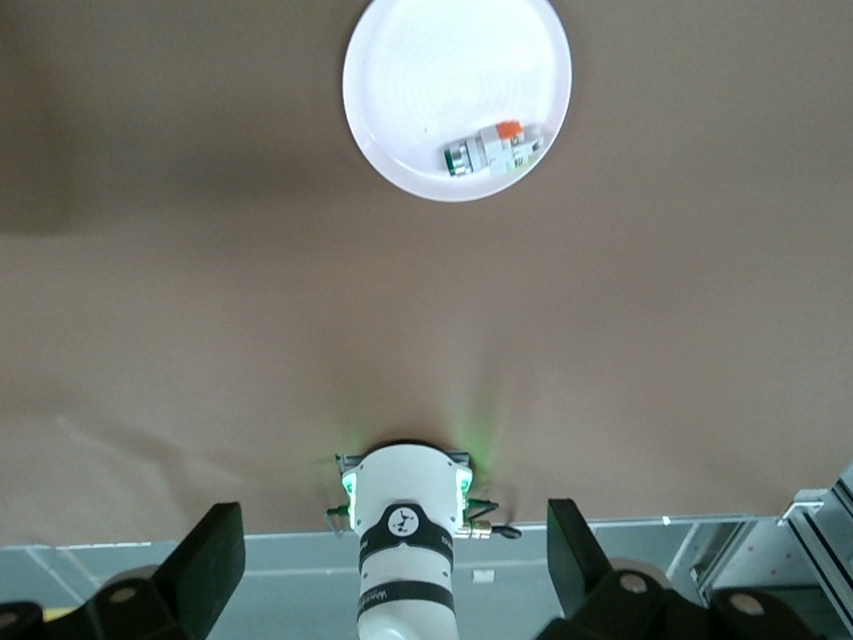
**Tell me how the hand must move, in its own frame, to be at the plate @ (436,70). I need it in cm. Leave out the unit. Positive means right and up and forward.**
+1.9, +23.3, +28.2

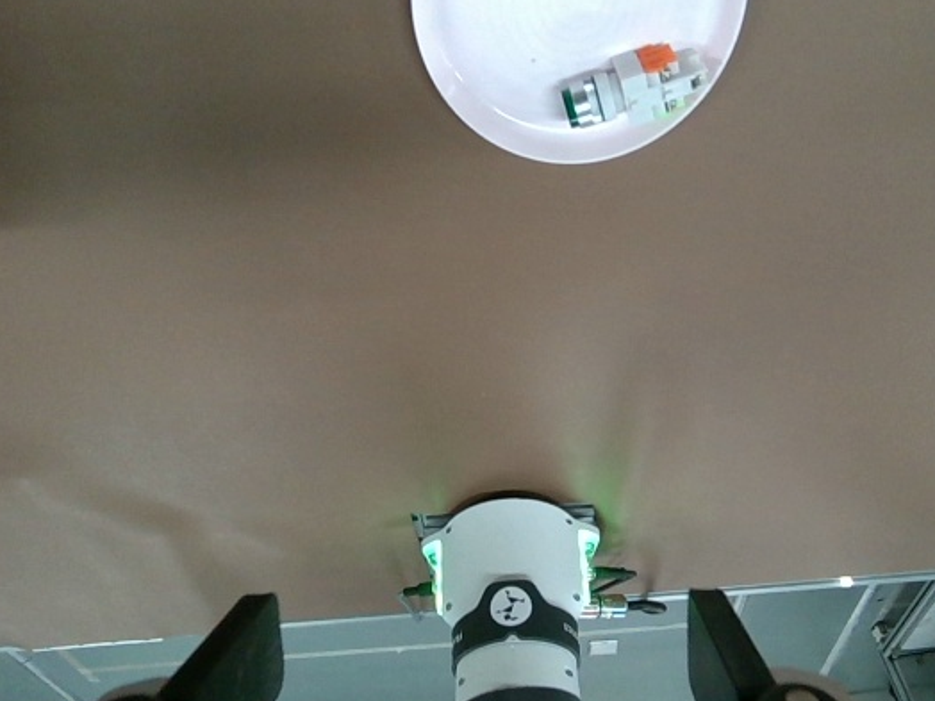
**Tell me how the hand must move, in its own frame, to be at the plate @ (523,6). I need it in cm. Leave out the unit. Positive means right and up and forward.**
+0.9, +22.7, +25.1

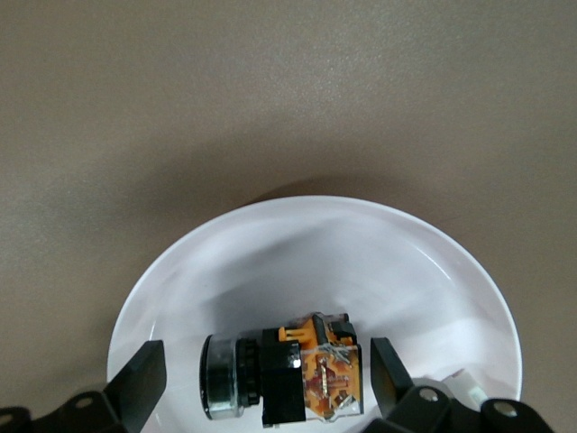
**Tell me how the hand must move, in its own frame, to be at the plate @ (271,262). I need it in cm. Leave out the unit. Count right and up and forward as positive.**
+0.2, +4.0, -0.1

